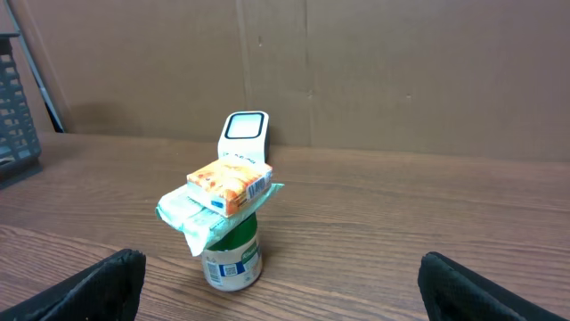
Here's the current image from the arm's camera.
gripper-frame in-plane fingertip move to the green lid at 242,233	Left 41 millimetres, down 116 millimetres
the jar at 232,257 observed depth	290 millimetres
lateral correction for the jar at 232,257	Left
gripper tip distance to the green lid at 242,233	202 millimetres
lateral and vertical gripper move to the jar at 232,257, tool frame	Left 51 millimetres, down 138 millimetres
